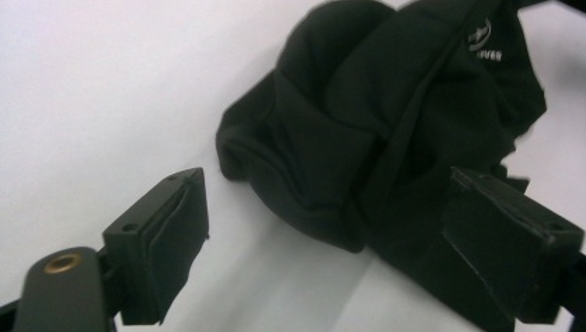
Question: How far does the camera sit from the garment at (390, 123)?
Answer: about 14.5 centimetres

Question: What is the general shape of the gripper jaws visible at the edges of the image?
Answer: Blocky and roughly rectangular.

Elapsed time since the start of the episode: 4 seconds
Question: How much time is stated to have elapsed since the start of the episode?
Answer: 4 seconds.

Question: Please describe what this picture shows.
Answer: A crumpled piece of black fabric with a small pale logo lies on a white surface, with the dark jaws of a gripper visible at the lower left and right.

Question: So is the spot at pixel (121, 98) further from the camera than 8.5 centimetres, would you say?
Answer: yes

